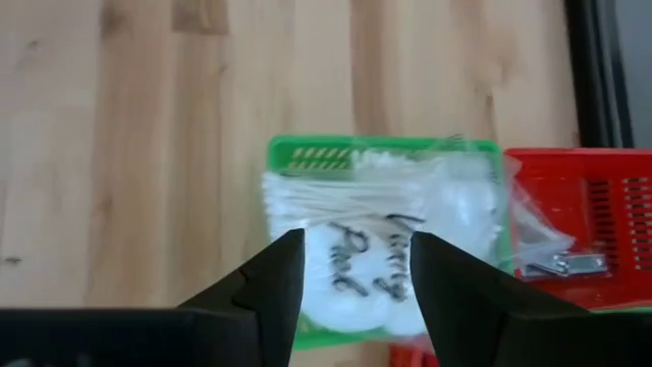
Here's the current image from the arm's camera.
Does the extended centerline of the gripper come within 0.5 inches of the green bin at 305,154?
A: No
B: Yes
A
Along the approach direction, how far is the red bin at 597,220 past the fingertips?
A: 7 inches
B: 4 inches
A
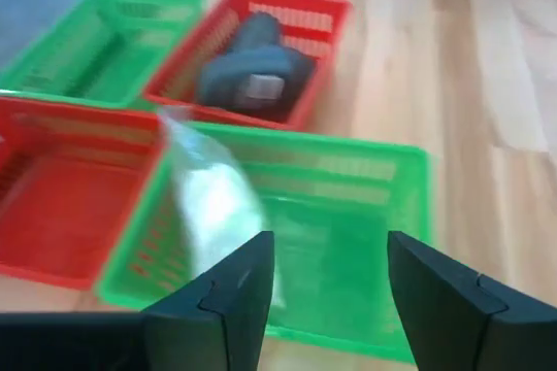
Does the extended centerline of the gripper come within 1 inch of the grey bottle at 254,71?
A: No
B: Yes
A
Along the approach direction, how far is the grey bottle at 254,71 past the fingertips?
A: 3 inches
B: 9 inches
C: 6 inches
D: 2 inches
C
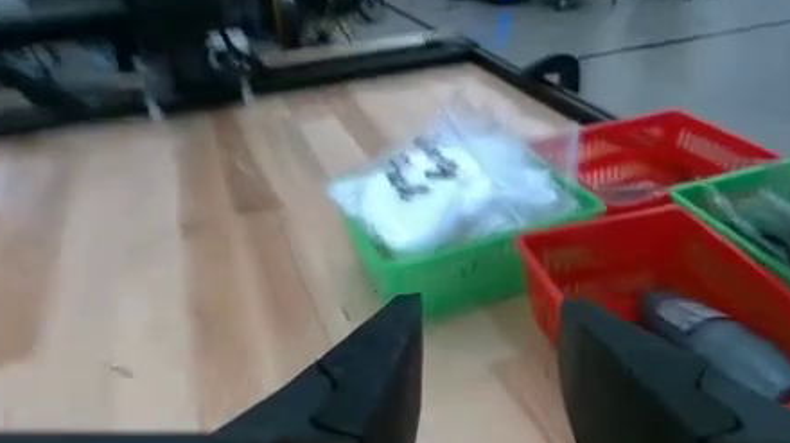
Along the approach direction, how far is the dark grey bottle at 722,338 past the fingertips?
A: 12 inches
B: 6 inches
B
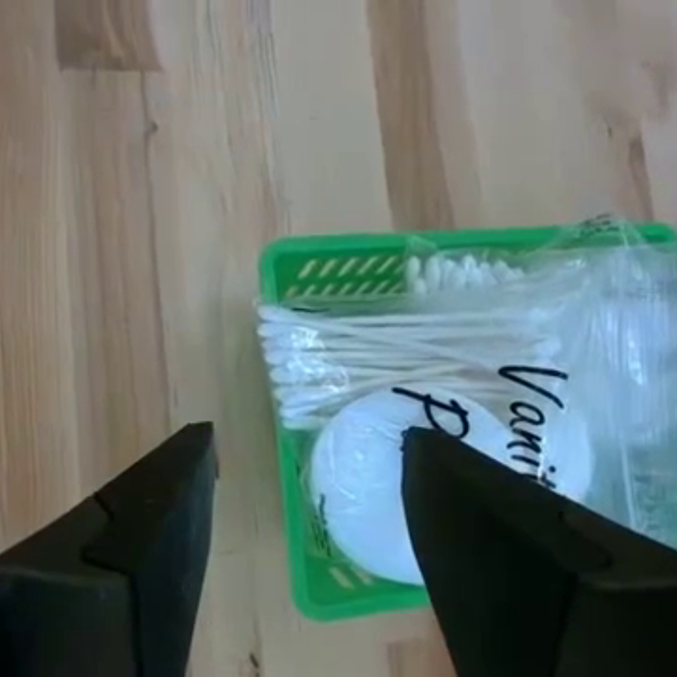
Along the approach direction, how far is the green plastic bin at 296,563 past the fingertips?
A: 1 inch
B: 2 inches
B
